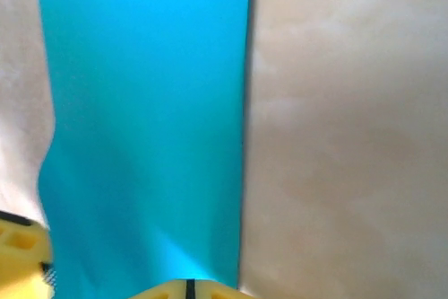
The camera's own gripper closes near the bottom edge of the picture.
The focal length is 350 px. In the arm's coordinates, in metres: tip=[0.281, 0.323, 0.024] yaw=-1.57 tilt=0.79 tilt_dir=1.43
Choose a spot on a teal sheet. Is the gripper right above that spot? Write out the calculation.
Teal sheet: at (145, 22)
Going straight down, the gripper lands at: (219, 278)
Error right in the image ≈ -0.027 m
Error up in the image ≈ 0.069 m
Image right, in the arm's axes = (cos(yaw), sin(yaw)) = (cos(-1.57), sin(-1.57)) = (0.001, -1.000)
Image up, in the arm's axes = (-sin(yaw), cos(yaw)) = (1.000, 0.001)
Move = error right × image right + error up × image up = -0.027 × (0.001, -1.000) + 0.069 × (1.000, 0.001) = (0.069, 0.027) m
New position = tip + move = (0.281, 0.323) + (0.069, 0.027) = (0.350, 0.350) m
Length of the move = √(0.069² + 0.027²) = 0.074 m
Lined up (within 0.02 m)? 0.074 ≥ 0.02, so no
